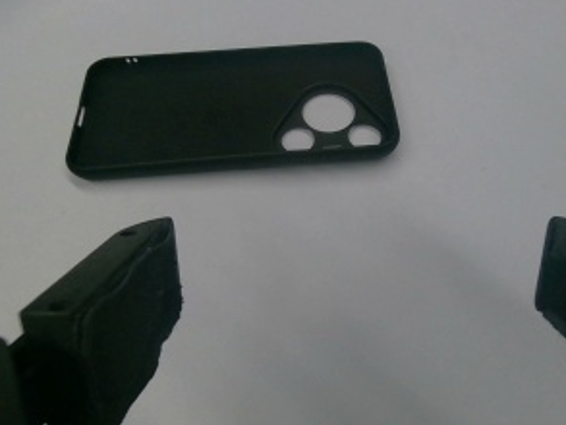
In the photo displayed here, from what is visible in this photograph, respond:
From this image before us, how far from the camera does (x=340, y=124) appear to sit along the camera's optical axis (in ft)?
0.729

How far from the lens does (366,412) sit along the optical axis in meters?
0.159

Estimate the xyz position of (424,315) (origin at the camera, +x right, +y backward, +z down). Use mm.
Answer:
(60, -174, 44)

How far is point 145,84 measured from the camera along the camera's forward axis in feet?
0.788

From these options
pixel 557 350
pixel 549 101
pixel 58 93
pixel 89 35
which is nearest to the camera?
pixel 557 350

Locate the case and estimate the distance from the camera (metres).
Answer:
(203, 107), 0.231 metres

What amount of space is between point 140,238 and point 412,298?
0.128 metres

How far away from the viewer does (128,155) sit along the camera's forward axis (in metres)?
0.219

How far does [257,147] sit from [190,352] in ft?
0.337

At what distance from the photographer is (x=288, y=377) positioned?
0.167 m

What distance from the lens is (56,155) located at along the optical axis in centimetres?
22.5

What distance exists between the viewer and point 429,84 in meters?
0.232

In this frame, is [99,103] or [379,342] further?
[99,103]

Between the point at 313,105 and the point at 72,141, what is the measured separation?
0.126 metres

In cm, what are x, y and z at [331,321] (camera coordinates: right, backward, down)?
(2.1, -17.6, 4.6)

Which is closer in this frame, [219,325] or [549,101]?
[219,325]

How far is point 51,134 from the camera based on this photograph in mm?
231

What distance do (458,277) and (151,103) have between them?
181 mm
